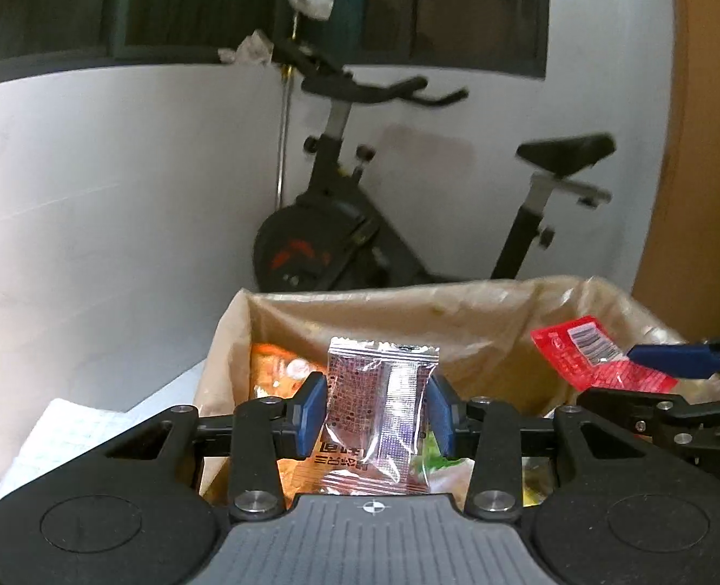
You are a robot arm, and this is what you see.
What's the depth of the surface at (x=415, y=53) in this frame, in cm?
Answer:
104.5 cm
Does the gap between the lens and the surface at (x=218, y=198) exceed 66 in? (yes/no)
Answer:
No
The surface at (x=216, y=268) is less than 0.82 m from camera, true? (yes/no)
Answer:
No
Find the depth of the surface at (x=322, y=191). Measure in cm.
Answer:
103.7 cm
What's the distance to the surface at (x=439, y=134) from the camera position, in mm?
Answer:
1062 mm
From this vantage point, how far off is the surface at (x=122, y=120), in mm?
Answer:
772 mm
